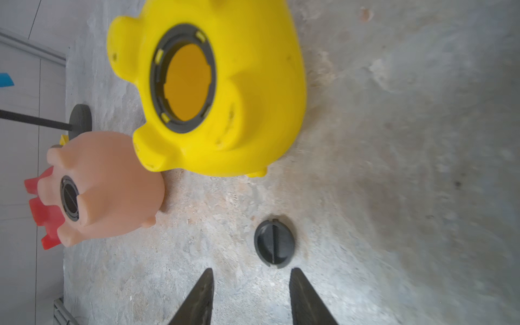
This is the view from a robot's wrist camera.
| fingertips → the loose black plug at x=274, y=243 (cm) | 6.4 |
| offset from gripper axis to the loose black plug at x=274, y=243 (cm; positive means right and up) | 1.8, -3.3 |
